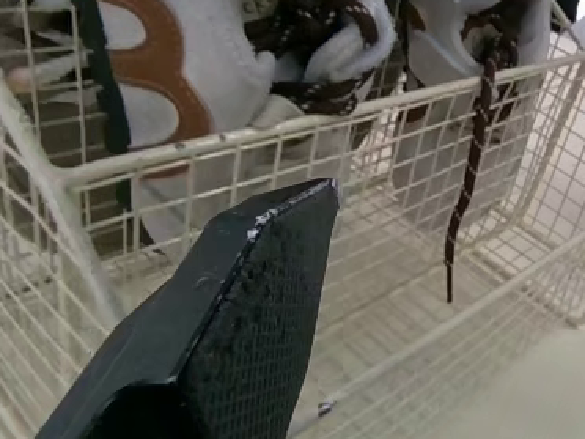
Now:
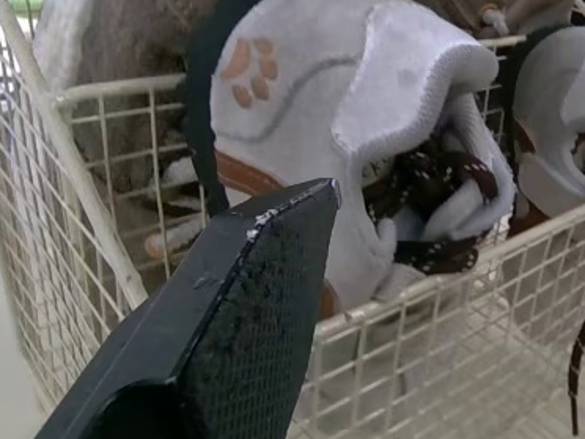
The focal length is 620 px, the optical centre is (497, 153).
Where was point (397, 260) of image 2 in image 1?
[275, 91]
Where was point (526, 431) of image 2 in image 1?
[404, 309]
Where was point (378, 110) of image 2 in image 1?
out of view
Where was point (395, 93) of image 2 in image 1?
out of view
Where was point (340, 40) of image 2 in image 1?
out of view
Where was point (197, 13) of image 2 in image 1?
out of view
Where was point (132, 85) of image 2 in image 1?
out of view
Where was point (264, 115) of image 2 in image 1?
out of view
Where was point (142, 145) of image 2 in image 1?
out of view
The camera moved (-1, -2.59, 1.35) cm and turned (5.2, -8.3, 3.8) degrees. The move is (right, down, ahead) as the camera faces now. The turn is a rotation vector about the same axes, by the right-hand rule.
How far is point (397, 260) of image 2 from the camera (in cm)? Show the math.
Same point in image 1: (275, 91)
Lens distortion: small
Without the rotation = (275, 91) rotated by (-5.2, 8.3, -3.8) degrees = (371, 160)
Shift in y = 160 - 260 = -100 px
Pixels from centre = 160 - 153 = 7 px
Depth = (focal length · move down - pixels from centre · move ahead) / shift = (620 · (-2.59) - 7 · 1.35) / (-100) = (-1605.8 - 9.45) / (-100) = -1615.25 / (-100) = 16.2 cm
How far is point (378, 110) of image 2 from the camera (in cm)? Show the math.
Same point in image 1: out of view, so can't triangulate
Depth ≈ 13.4 cm
